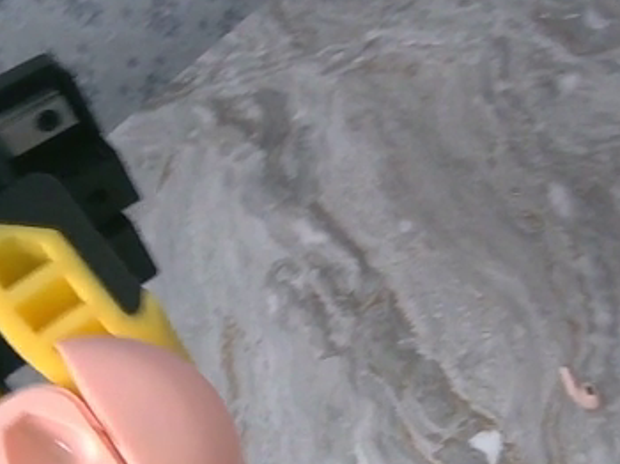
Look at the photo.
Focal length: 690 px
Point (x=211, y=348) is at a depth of 0.531 m.
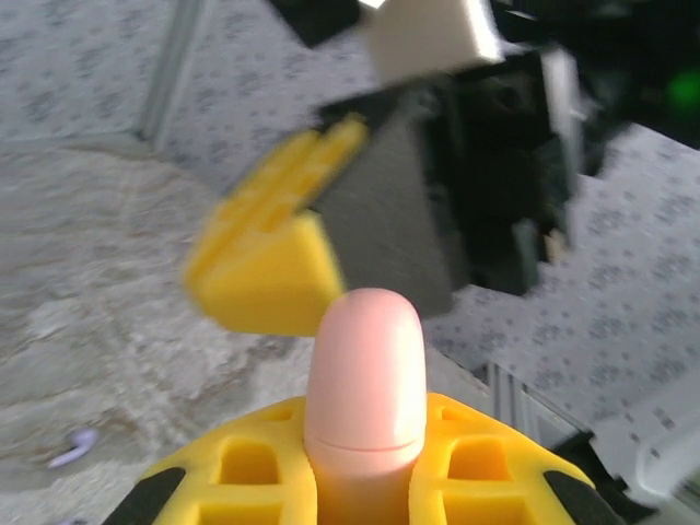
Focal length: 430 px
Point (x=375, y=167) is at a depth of 0.102 m.
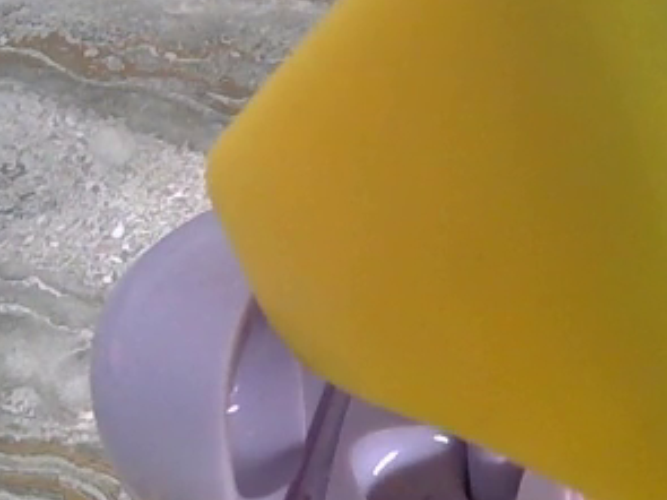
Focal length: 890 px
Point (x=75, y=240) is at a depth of 0.224 m.
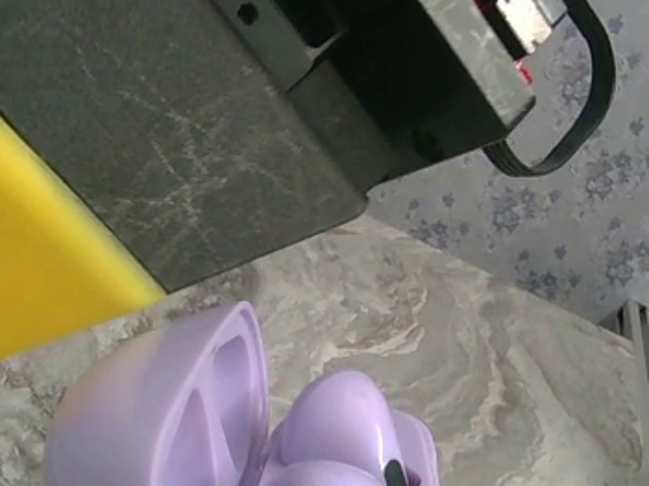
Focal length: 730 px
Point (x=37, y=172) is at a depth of 0.087 m.
